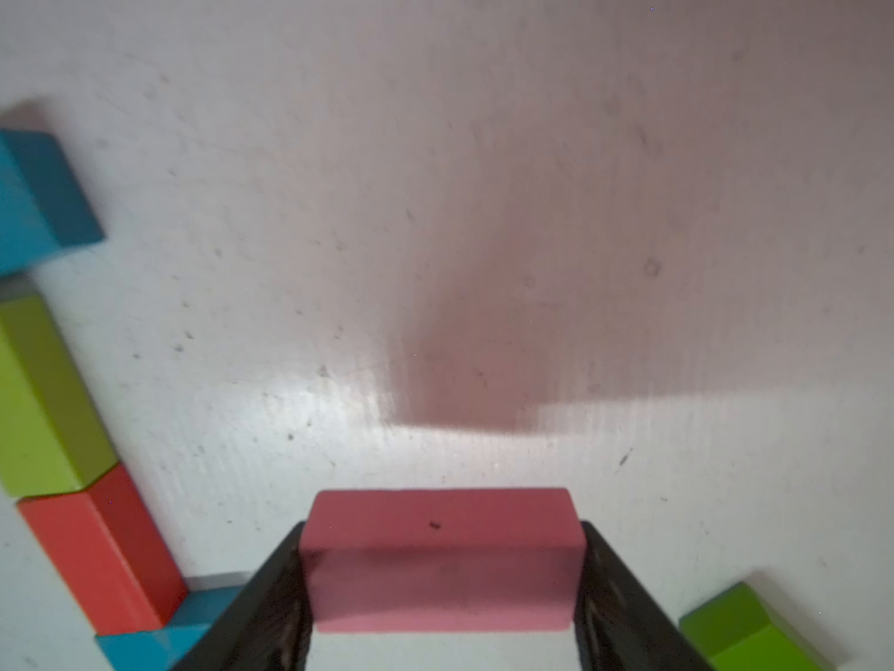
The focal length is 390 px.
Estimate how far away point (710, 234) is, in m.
0.106
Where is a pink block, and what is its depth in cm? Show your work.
Pixel: (413, 560)
Edges: (302, 562), (582, 559)
Size in pixels = √((582 − 302)² + (562 − 559)²) = 280 px
True size ≈ 5.9 cm
Depth = focal length × true size / size in pixels = 390 × 5.9 / 280 = 8.2 cm
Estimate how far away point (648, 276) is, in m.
0.111
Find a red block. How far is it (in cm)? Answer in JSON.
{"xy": [93, 528], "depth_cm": 13.6}
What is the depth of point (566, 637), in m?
0.157
